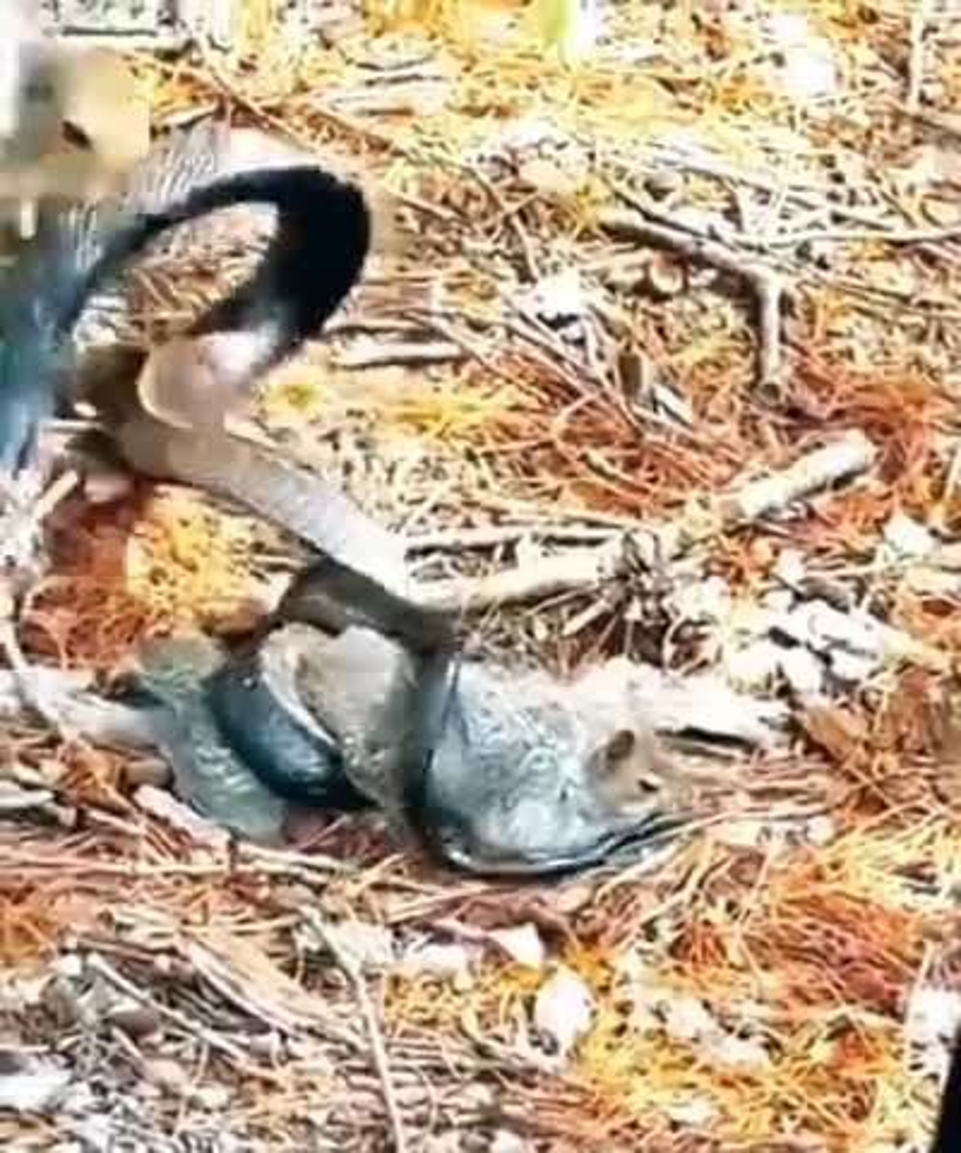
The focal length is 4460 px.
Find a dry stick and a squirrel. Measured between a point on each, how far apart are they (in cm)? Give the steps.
Dry stick: pixel (671, 532), depth ≈ 192.6 cm
Squirrel: pixel (412, 736), depth ≈ 191.7 cm
Gap across the image ≈ 14.2 cm
Depth gap = 192.6 - 191.7 = 0.9 cm
Distance = √(gap across the image² + depth gap²) = √(14.2² + 0.9²) = 14.2 cm
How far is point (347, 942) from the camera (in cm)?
194.1
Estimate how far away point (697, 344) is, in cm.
192.5
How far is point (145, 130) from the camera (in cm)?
189.2
